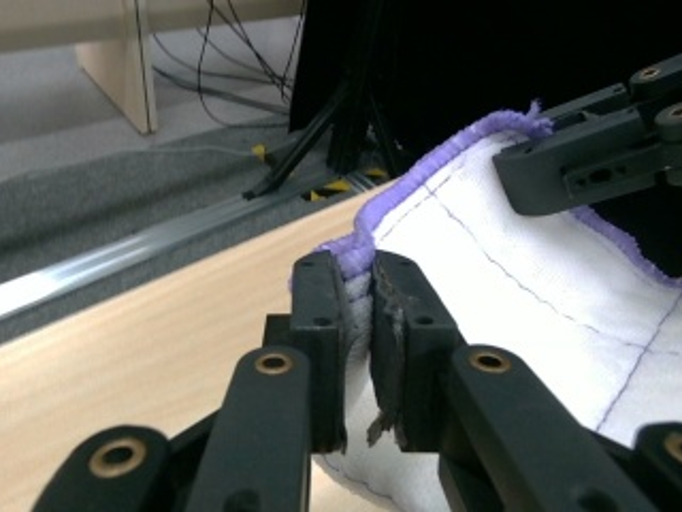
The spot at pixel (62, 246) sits 113.5 centimetres from the camera.
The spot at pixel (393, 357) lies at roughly 8.2 centimetres from the camera.
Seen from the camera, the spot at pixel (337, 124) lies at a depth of 143.7 centimetres.
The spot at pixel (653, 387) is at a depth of 11.4 centimetres.
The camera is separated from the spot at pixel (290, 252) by 38.8 centimetres.
